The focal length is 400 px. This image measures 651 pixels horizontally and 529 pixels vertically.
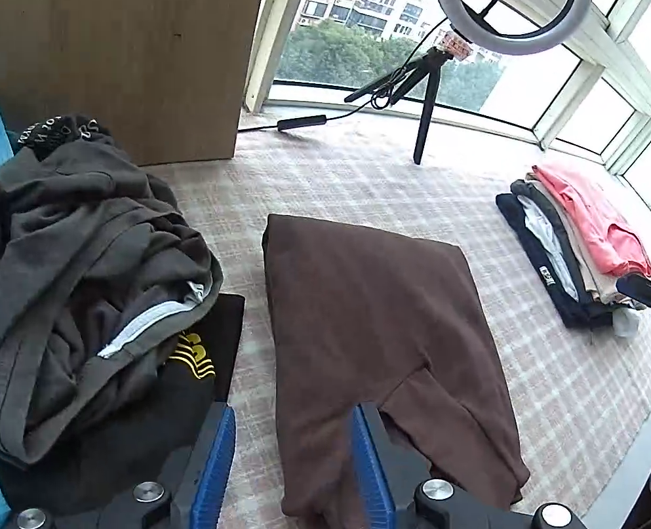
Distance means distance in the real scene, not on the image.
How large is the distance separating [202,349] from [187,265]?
0.209ft

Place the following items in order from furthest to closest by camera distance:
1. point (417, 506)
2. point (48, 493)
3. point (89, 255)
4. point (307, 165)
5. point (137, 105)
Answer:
point (307, 165) → point (137, 105) → point (89, 255) → point (48, 493) → point (417, 506)

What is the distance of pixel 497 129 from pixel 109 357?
1.006 meters

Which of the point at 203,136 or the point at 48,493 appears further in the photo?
the point at 203,136

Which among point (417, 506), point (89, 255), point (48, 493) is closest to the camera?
point (417, 506)

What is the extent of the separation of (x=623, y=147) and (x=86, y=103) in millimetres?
1880

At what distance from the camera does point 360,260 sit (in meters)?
0.350

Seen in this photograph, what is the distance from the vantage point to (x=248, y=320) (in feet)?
1.106

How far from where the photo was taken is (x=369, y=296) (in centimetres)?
33.5

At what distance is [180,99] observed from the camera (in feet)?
1.271

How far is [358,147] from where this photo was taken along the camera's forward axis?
60.2 cm

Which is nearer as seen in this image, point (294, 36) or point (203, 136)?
point (203, 136)

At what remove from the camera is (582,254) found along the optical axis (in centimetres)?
54.1

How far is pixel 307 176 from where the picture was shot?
19.86 inches

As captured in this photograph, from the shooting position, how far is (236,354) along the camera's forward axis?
306 mm

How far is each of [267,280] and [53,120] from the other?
23.0cm

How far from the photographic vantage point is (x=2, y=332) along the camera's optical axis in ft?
0.520

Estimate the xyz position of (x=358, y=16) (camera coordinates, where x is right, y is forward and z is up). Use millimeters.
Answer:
(61, 562, 399)

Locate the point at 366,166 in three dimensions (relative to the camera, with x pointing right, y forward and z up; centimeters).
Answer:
(6.1, 57.3, 14.2)

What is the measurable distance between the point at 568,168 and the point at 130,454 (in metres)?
0.765

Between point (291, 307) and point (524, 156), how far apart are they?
0.874m

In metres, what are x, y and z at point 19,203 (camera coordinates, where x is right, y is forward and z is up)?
(-0.178, 0.188, 0.042)

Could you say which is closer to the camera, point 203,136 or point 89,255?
point 89,255
